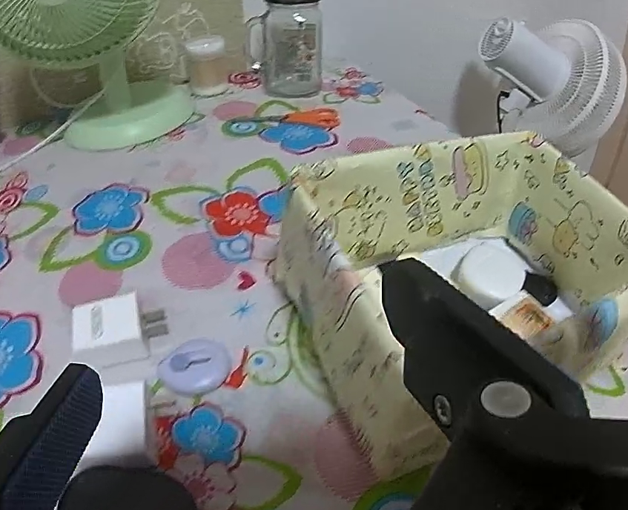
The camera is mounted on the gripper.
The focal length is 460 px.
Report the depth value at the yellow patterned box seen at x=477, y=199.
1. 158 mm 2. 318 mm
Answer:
2
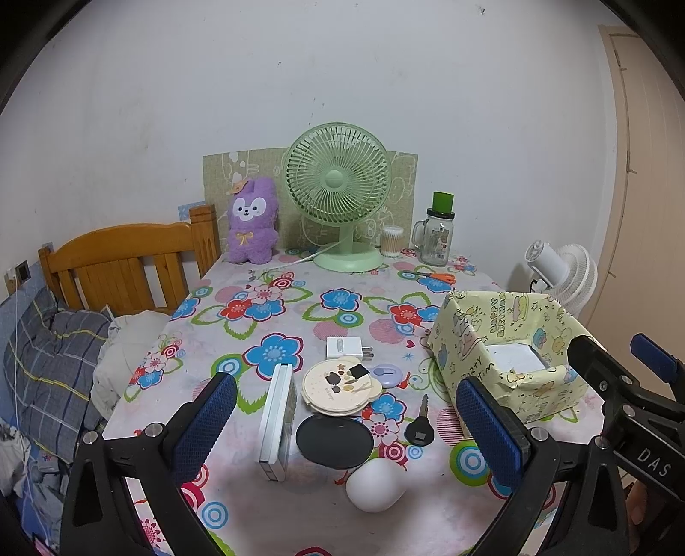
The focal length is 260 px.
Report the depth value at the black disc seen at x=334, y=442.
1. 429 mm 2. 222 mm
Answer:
2
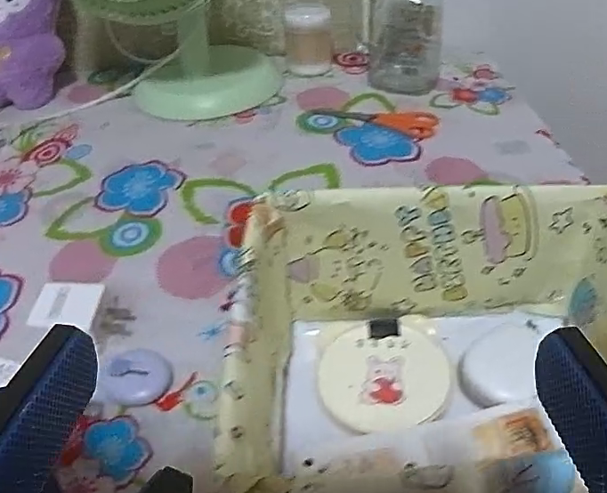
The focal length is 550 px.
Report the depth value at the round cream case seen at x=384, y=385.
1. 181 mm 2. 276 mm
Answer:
2
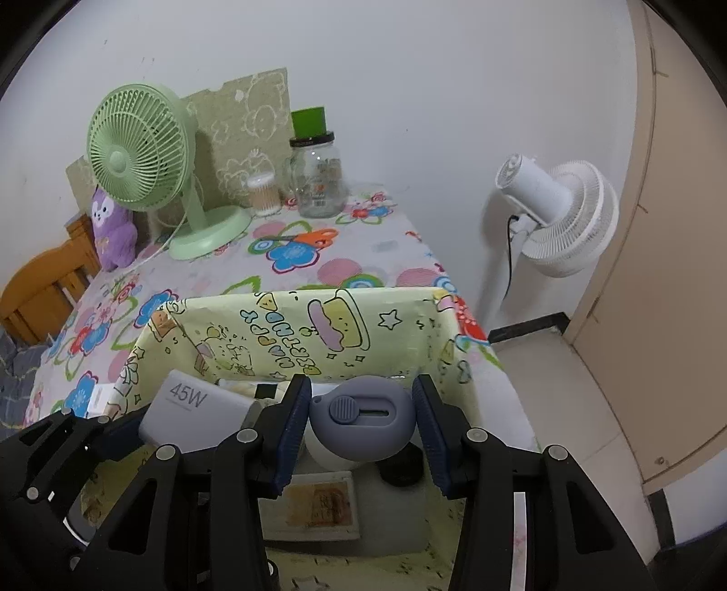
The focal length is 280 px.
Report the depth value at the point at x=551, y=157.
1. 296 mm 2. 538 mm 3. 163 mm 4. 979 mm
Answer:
2
